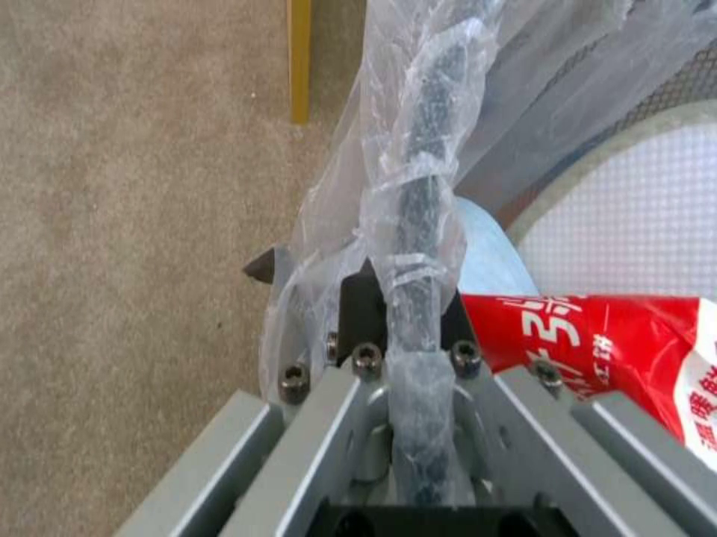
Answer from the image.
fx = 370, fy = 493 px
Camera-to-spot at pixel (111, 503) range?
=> 12.7 in
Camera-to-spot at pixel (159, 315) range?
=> 15.5 in
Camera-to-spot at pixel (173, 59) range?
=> 21.9 in
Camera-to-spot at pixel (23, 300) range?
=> 14.8 in
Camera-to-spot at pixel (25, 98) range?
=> 19.1 in
